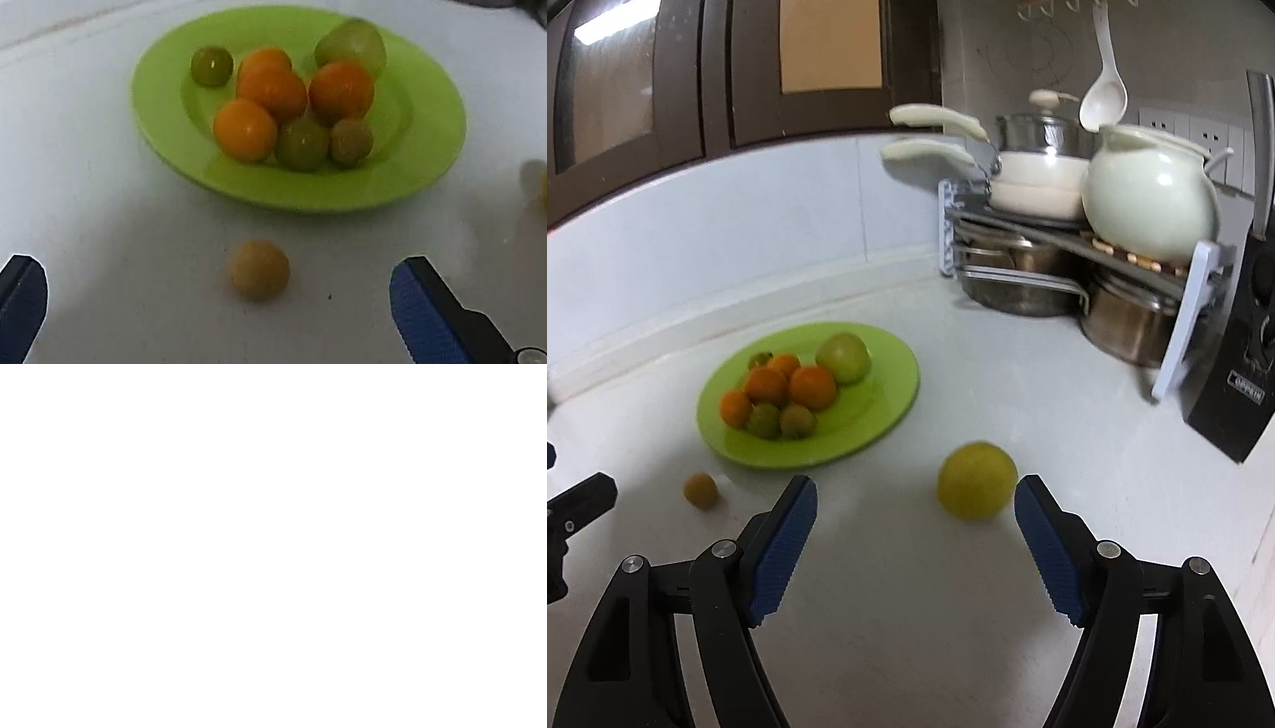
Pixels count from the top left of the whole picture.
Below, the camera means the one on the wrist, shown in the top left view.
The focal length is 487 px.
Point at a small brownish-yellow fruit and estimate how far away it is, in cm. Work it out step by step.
Pixel: (260, 270)
Edge pixels: (236, 294), (281, 249)
Span in pixels = √((281 - 236)² + (294 - 249)²) = 64 px
True span ≈ 2.8 cm
Distance = focal length × true span / span in pixels = 487 × 2.8 / 64 = 21.3 cm
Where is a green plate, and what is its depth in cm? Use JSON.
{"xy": [414, 140], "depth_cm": 28.4}
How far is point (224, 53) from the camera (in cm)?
32.6
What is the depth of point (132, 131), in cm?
30.6
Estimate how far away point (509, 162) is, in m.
0.285
